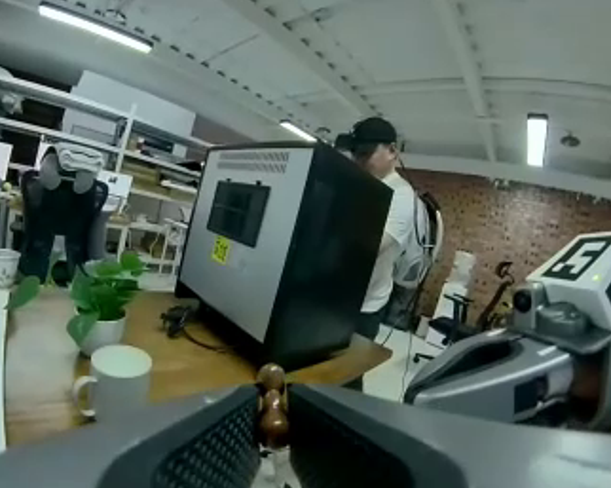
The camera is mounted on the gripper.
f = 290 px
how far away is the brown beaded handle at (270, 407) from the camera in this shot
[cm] 10.5
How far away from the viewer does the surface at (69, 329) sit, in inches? 14.1
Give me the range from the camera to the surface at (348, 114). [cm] 408.0
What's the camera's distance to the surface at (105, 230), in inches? 63.1
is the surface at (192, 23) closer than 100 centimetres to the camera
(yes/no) No
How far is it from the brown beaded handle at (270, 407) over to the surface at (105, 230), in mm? 1983
